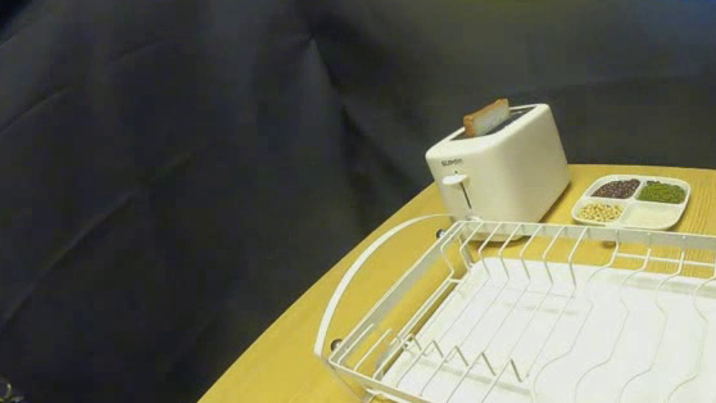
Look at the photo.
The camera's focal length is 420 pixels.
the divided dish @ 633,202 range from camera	487 mm.
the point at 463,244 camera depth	484 mm.
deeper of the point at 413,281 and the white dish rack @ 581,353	The point at 413,281.
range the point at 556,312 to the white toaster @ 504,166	229 mm.
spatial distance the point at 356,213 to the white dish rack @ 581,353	926 mm.
